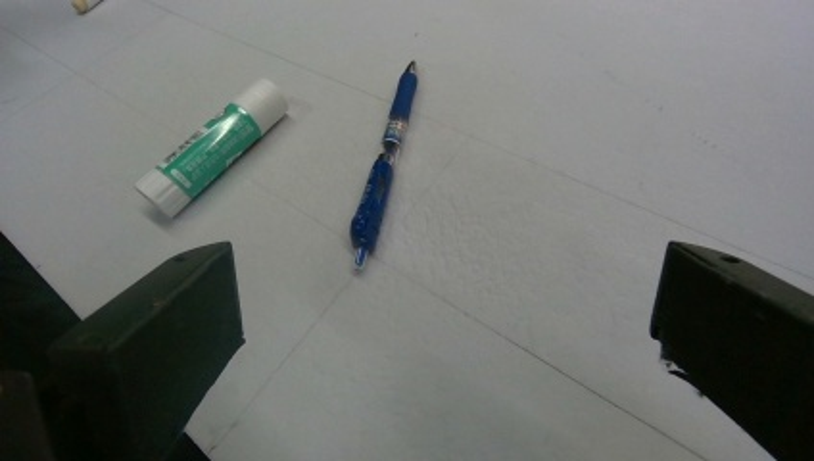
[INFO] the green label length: 0.056 meters
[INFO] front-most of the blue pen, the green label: the blue pen
